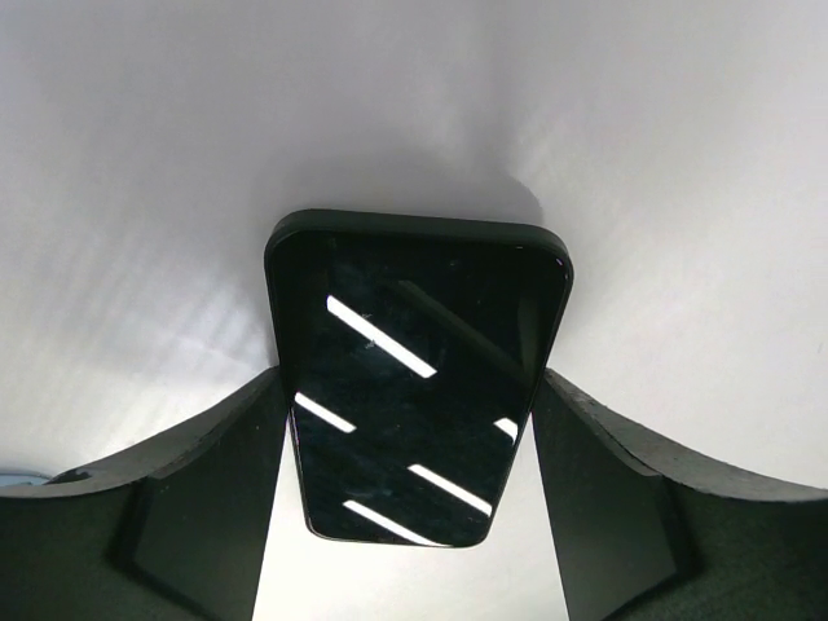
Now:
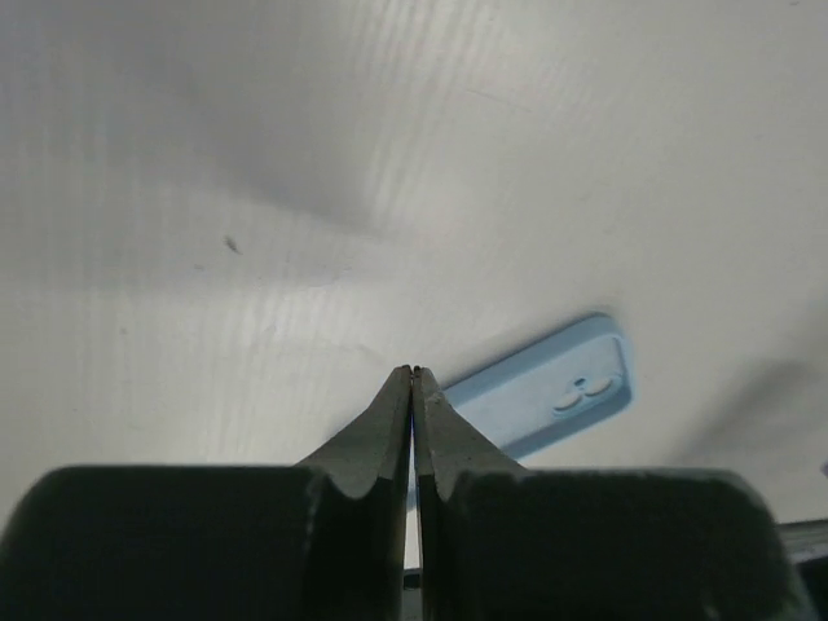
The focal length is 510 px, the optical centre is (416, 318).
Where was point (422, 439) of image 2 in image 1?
on the gripper
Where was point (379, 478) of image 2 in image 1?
on the gripper
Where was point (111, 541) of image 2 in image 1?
on the gripper
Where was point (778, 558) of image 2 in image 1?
on the gripper
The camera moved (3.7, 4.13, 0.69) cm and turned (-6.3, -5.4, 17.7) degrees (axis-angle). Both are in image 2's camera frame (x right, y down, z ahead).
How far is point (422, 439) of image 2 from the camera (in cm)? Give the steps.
Match in image 1: it moves with the camera, so can't triangulate
Depth by eye ≈ 9.2 cm
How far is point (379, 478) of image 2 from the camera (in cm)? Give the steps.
Match in image 1: it moves with the camera, so can't triangulate
Depth by eye ≈ 7.2 cm
